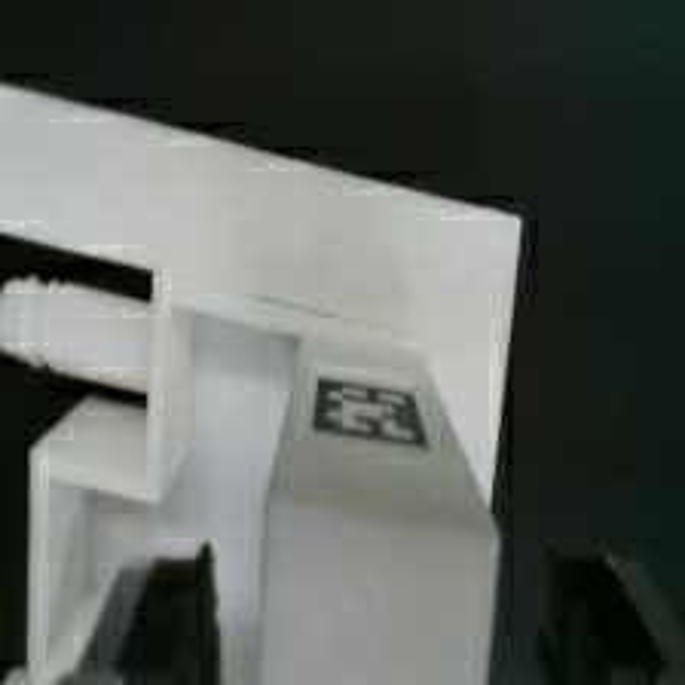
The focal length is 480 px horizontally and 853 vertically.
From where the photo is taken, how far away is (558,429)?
0.16 meters

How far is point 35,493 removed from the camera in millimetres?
133

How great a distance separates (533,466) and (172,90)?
0.13 metres

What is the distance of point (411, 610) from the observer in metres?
0.06

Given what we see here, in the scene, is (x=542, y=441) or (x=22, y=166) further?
(x=542, y=441)

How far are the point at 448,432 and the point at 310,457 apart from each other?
28mm

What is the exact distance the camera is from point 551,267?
0.498ft

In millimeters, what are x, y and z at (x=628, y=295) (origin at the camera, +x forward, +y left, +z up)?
(153, -88, 7)

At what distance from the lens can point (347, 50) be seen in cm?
14.5

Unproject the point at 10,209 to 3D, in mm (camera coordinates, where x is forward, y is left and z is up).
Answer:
(120, 83, 18)

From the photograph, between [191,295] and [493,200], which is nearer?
[191,295]

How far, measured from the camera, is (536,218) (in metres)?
0.15

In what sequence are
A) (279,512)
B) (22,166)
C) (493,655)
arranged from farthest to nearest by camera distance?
(493,655), (22,166), (279,512)

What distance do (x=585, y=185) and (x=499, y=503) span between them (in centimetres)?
6.2

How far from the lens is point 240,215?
121 millimetres

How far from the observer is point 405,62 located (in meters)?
0.14

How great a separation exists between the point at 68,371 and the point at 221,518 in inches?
2.05

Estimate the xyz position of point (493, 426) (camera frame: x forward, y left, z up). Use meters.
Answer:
(0.126, -0.038, -0.013)

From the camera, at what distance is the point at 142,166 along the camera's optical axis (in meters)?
0.12

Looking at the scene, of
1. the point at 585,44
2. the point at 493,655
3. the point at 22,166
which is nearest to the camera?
the point at 22,166

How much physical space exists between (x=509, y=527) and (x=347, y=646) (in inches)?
4.36

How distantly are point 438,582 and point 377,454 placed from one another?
0.02 metres

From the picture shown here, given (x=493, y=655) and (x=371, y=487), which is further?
(x=493, y=655)
